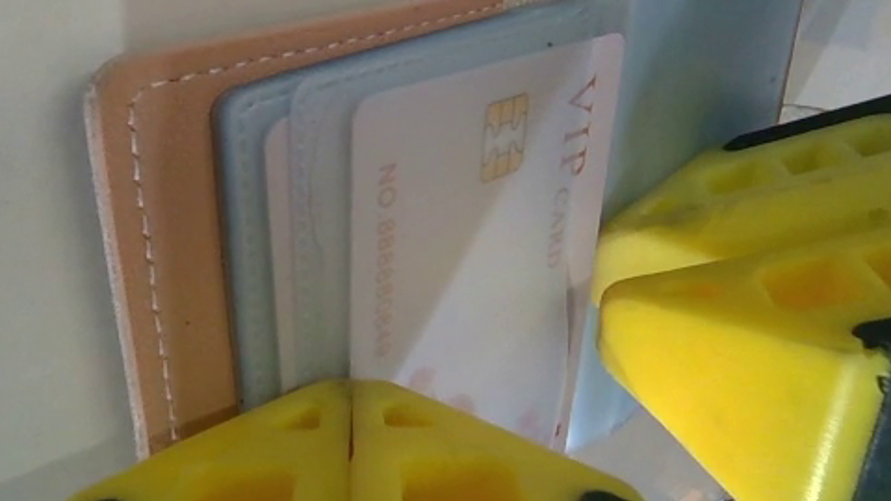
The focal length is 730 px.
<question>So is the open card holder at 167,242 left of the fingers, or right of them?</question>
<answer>Left.</answer>
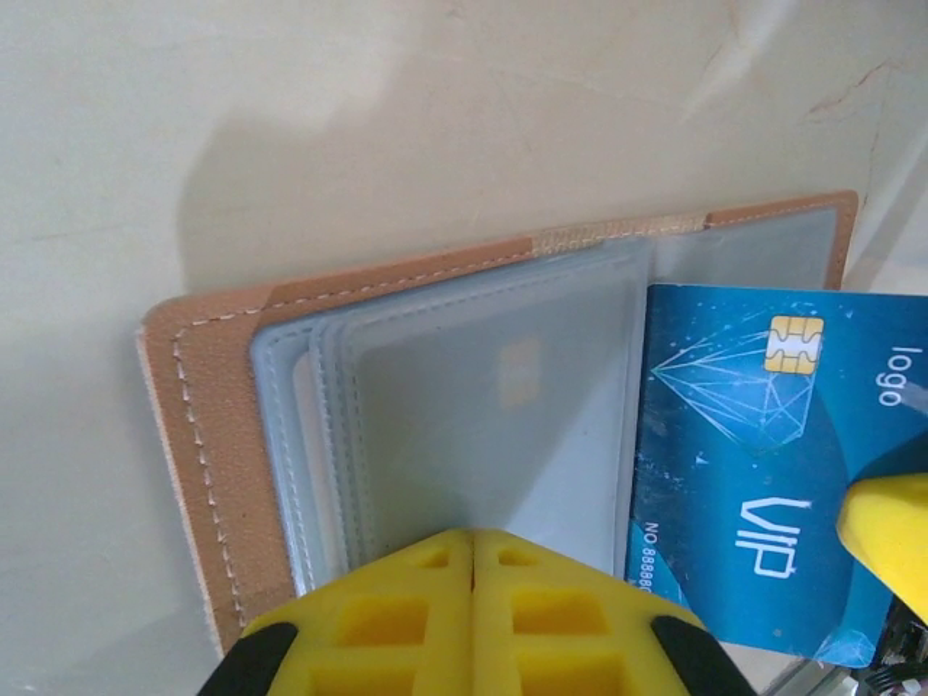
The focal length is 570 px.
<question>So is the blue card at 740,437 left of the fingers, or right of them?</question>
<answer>Right.</answer>
